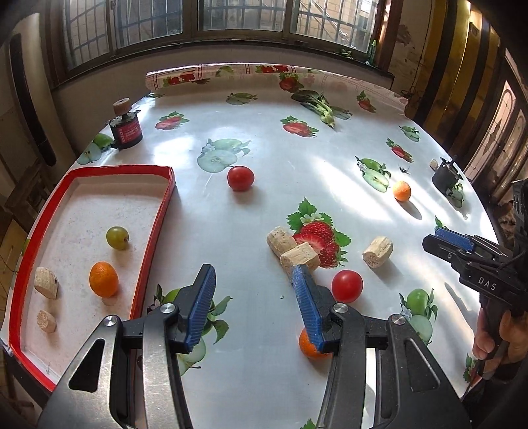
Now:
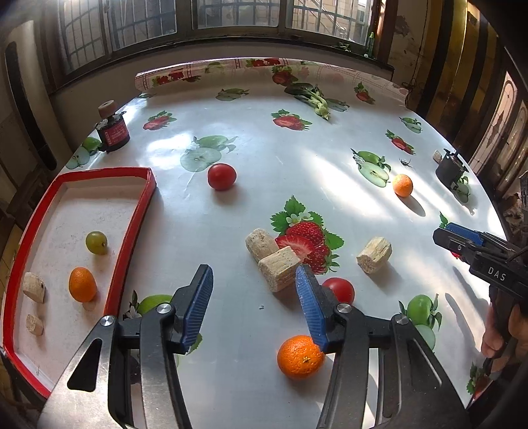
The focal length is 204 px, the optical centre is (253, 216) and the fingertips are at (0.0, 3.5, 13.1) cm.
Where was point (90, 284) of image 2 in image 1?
[113, 279]
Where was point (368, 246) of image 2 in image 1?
[372, 243]
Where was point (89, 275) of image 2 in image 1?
[111, 270]
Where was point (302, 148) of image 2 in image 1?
[311, 154]
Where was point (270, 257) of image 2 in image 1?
[291, 251]
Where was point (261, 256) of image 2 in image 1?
[282, 250]
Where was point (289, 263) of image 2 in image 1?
[308, 256]
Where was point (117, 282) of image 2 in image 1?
[144, 276]
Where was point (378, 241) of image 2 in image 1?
[381, 240]
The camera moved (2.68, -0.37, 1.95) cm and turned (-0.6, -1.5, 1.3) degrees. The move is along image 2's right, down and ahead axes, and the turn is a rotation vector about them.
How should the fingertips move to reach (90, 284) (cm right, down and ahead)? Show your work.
In image 1: (113, 279)
Lens distortion: too large to triangulate
Depth by eye ≈ 14.1 cm
Right of the camera ≈ -15.7 cm
Down from the camera ≈ 6.6 cm
Offset = (right, down, depth) − fingertips = (-15.7, 6.6, 14.1) − (0.0, 3.5, 13.1) = (-15.7, 3.1, 1.0) cm
Between the fingers? no
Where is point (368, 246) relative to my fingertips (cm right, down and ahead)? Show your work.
In image 1: (372, 243)
Lens distortion: too large to triangulate
Depth by eye ≈ 18.3 cm
Right of the camera ≈ 11.6 cm
Down from the camera ≈ 3.0 cm
Offset = (right, down, depth) − fingertips = (11.6, 3.0, 18.3) − (0.0, 3.5, 13.1) = (11.6, -0.5, 5.2) cm
Between the fingers? no
